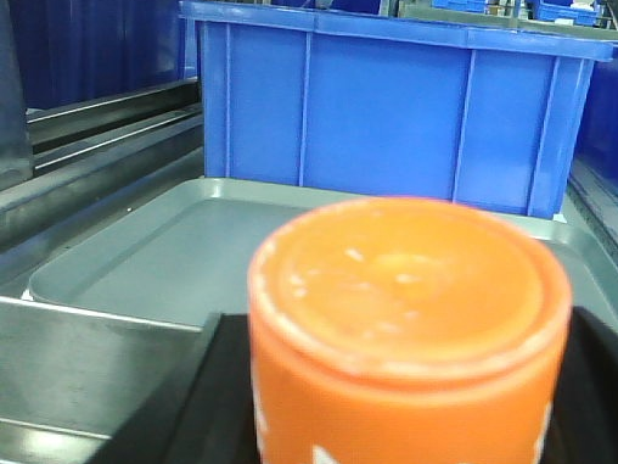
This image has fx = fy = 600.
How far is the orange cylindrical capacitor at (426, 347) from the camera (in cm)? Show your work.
Real size ≈ 4.2 cm
Edge pixels: (251, 347), (565, 347)
Size in pixels = 565 − 251 = 314 px
Depth = focal length × real size / size in pixels = 600 × 4.2 / 314 = 8.0 cm
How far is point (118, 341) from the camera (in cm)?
29.3
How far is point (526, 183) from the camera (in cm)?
53.0
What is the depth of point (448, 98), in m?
0.51
